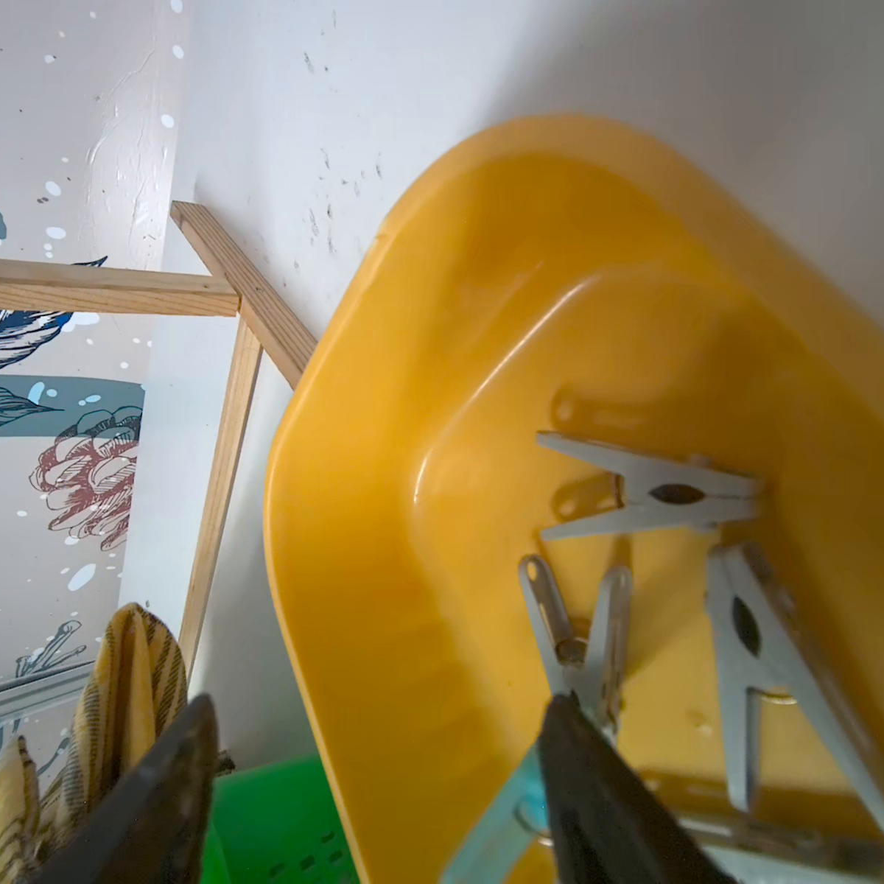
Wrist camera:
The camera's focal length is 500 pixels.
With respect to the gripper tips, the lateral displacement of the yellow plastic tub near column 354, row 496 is 0.4 inches to the left.
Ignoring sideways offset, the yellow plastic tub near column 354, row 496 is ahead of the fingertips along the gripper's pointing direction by 3.8 inches.
